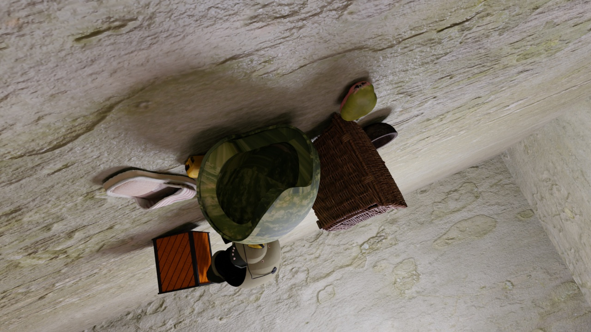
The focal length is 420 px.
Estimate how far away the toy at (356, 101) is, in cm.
89.4
